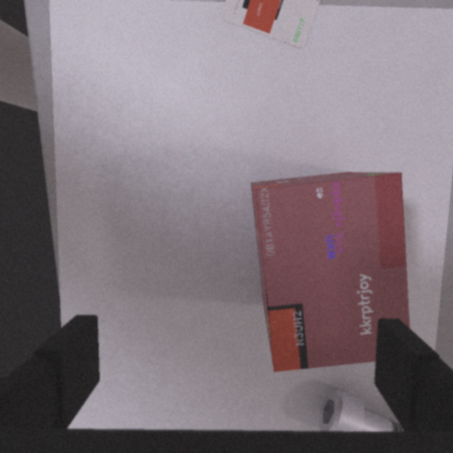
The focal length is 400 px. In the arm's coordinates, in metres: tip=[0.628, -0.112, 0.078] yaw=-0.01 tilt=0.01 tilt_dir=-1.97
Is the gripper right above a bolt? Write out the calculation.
Bolt: pixel (351, 415)
Spot straight below the gripper: (240, 249)
Error right in the image ≈ 0.071 m
Error up in the image ≈ -0.099 m
Image right, in the arm's axes = (cos(yaw), sin(yaw)) = (cos(-0.01), sin(-0.01)) = (1.000, -0.010)
Image up, in the arm's axes = (-sin(yaw), cos(yaw)) = (0.010, 1.000)
Move = error right * image right + error up * image up = 0.071 * (1.000, -0.010) + (-0.099) * (0.010, 1.000) = (0.070, -0.100) m
New position = tip + move = (0.628, -0.112) + (0.070, -0.100) = (0.698, -0.212) m
Distance to move = sqrt(0.070^2 + (-0.100)^2) = 0.122 m
Lined up (within 0.02 m)? 0.122 >= 0.02, so no
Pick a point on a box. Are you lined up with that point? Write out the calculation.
Box: pixel (329, 265)
Spot straight below the gripper: (240, 249)
Error right in the image ≈ 0.039 m
Error up in the image ≈ 0.011 m (measured in the arm's xy plane; from this camera angle, the point appears below the landing spot)
Image right, in the arm's axes = (cos(yaw), sin(yaw)) = (cos(-0.01), sin(-0.01)) = (1.000, -0.010)
Image up, in the arm's axes = (-sin(yaw), cos(yaw)) = (0.010, 1.000)
Move = error right * image right + error up * image up = 0.039 * (1.000, -0.010) + 0.011 * (0.010, 1.000) = (0.039, 0.011) m
New position = tip + move = (0.628, -0.112) + (0.039, 0.011) = (0.667, -0.101) m
Distance to move = sqrt(0.039^2 + 0.011^2) = 0.041 m
Lined up (within 0.02 m)? 0.041 >= 0.02, so no
